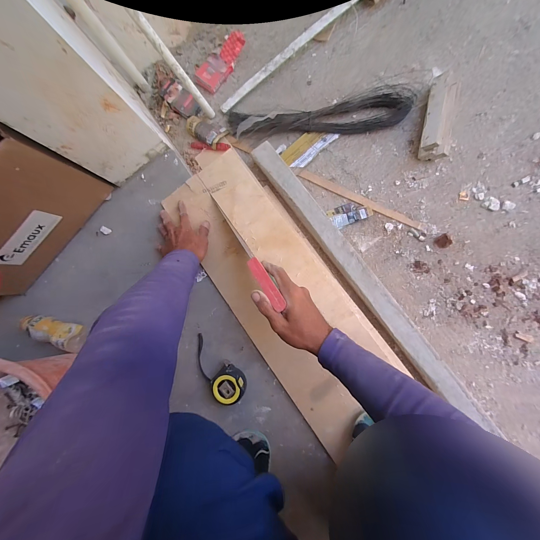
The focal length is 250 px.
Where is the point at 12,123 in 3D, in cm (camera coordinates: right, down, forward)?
(-39.1, -22.3, 37.3)

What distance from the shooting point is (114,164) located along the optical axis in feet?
1.772

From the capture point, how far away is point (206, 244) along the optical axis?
1.695 ft

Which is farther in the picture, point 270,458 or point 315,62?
point 315,62

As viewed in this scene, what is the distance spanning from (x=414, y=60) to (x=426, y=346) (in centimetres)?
69.0

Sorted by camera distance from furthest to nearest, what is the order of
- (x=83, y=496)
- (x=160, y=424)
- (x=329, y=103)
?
(x=329, y=103)
(x=160, y=424)
(x=83, y=496)

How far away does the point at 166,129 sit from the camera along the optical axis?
68.0 cm

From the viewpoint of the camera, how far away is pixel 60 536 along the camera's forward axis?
0.408 ft

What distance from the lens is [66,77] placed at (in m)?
0.363

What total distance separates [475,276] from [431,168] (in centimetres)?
27.1

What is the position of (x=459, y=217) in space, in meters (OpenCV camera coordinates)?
(0.438, -0.121, 0.569)

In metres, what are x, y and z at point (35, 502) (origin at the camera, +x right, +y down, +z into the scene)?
(-0.120, 0.118, 0.125)

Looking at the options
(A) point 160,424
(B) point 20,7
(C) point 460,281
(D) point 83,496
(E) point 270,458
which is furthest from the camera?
(C) point 460,281

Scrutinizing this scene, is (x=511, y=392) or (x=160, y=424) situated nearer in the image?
(x=160, y=424)

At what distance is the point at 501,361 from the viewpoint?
54.4 cm

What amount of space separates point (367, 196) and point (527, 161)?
1.160ft

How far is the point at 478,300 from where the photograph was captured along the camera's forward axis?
1.827 feet

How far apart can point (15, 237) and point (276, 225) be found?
1.755 feet

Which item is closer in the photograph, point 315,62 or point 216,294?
point 216,294

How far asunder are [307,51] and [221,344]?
2.528 feet

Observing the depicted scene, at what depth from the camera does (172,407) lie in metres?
0.531

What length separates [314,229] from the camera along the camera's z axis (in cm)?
57.6

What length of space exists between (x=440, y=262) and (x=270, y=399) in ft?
1.636
